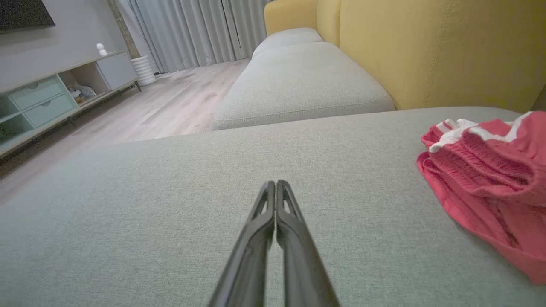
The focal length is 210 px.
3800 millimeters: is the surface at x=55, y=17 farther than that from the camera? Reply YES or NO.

NO

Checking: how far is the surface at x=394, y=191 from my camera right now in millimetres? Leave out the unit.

242

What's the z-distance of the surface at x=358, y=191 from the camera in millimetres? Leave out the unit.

251

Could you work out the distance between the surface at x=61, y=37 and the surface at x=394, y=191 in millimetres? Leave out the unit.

3306

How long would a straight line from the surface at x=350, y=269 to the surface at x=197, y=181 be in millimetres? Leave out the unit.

234

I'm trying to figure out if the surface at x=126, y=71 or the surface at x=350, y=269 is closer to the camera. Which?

surface at x=350, y=269

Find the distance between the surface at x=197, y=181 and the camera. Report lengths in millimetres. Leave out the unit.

314

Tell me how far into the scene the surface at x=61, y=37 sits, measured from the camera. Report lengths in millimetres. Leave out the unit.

2066

